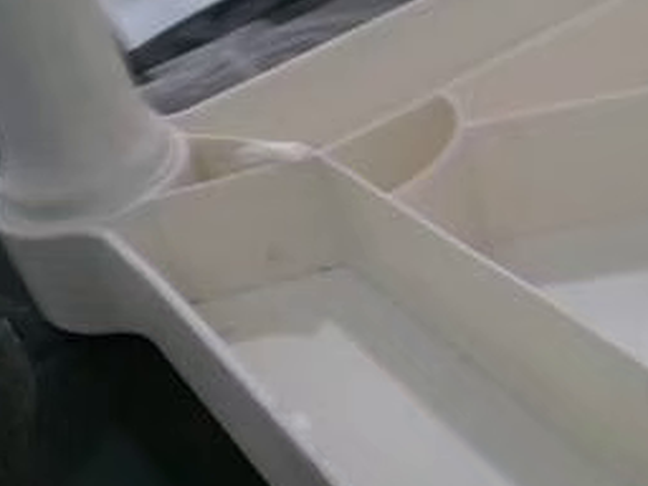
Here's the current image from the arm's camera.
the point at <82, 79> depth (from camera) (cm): 25
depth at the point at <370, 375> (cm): 22
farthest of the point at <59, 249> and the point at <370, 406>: point at <59, 249>
